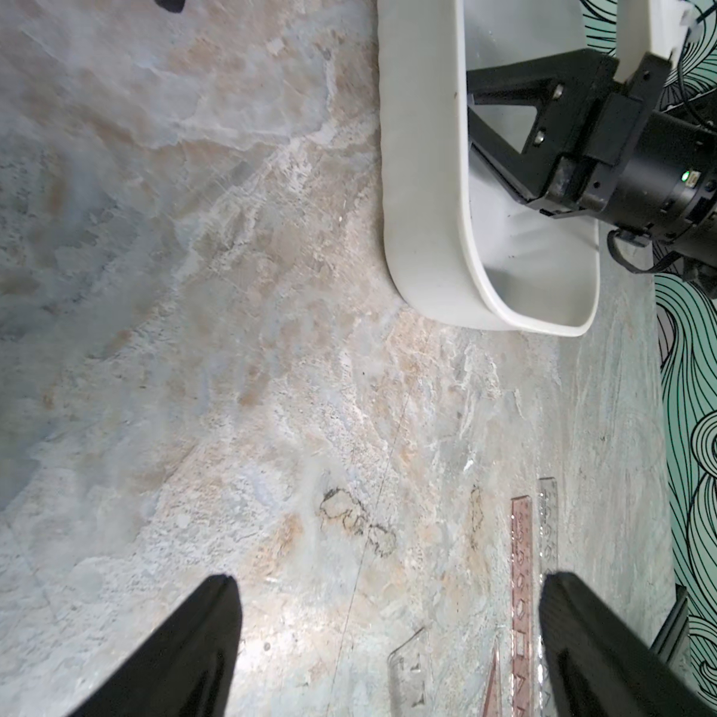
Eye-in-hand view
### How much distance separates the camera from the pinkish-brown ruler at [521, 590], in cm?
31.2 centimetres.

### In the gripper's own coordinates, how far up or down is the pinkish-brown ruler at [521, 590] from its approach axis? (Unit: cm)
Down by 19.9 centimetres.

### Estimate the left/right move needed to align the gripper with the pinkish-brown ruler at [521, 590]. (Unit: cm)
Right by 10.2 centimetres.

